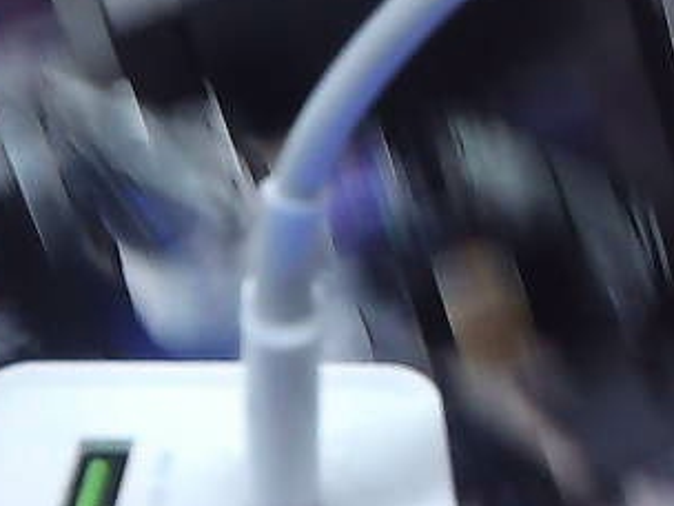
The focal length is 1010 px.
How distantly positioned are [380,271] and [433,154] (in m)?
0.169

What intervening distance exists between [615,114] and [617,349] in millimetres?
325

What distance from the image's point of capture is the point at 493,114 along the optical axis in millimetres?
1066

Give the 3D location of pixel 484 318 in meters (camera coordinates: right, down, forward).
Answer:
(0.159, 0.070, 1.105)

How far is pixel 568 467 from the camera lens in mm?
944

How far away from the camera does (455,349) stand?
111.5 cm

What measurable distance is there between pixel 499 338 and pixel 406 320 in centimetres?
14.8

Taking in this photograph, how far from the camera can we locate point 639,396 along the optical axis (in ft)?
3.360

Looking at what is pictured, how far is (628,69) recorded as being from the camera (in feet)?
2.971

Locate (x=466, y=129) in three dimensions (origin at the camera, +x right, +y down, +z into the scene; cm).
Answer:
(15.4, -14.6, 119.2)

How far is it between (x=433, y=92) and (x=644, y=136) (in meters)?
0.384

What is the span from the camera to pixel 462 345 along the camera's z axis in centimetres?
110.7

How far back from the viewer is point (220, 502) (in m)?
0.094

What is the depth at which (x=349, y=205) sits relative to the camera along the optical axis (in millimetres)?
1398

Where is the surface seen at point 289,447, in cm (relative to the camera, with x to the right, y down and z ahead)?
(-0.4, 1.7, 8.9)

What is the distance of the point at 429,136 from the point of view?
1.291 meters
